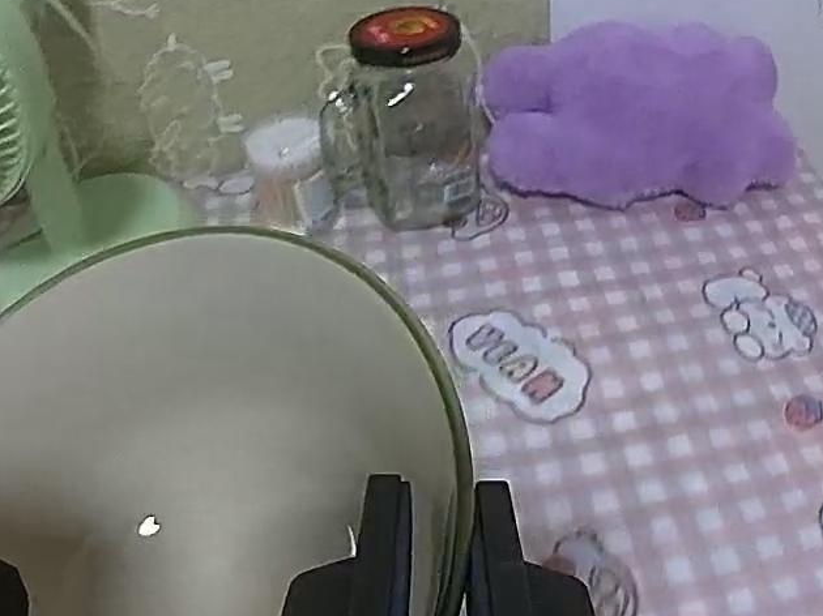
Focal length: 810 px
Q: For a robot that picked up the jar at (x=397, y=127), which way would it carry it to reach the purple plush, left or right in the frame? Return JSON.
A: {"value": "right"}
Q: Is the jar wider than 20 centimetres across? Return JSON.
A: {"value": false}
